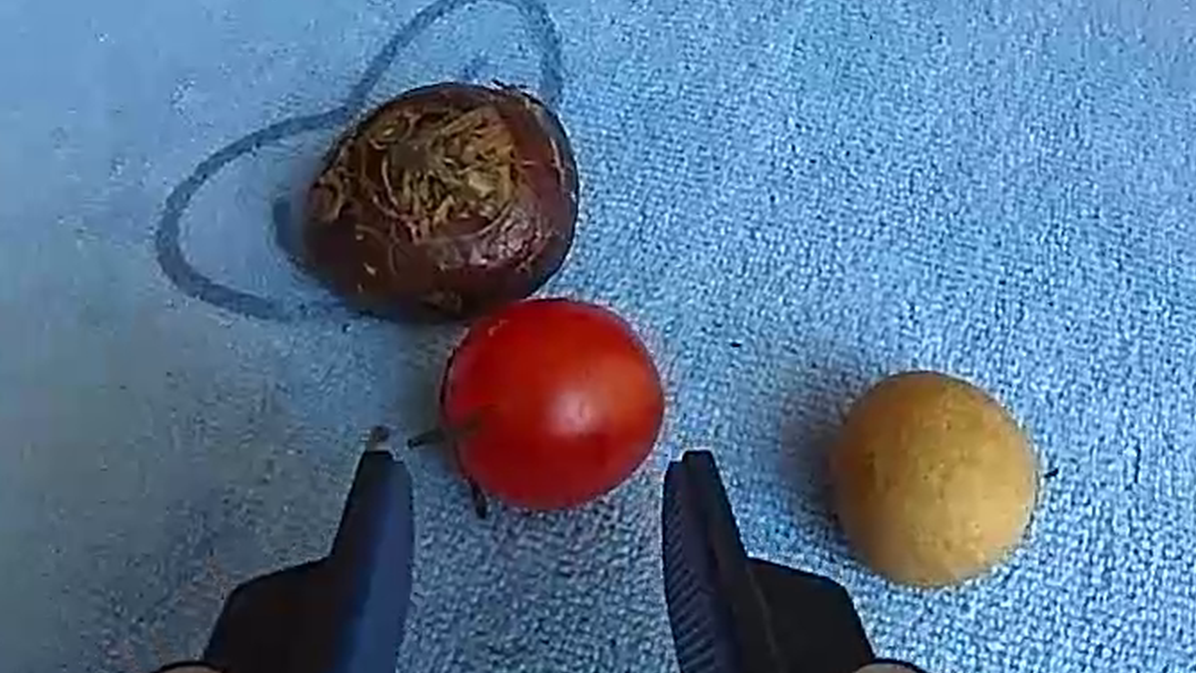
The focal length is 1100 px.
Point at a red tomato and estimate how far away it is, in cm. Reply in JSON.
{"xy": [554, 405], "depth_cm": 13.4}
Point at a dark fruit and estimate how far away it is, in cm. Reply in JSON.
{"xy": [443, 204], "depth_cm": 15.6}
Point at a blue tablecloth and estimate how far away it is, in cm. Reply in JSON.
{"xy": [899, 43], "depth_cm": 19.4}
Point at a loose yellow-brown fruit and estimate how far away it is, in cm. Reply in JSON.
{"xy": [935, 477], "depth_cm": 12.0}
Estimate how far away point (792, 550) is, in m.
0.135
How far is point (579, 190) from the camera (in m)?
0.167
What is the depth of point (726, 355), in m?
0.156
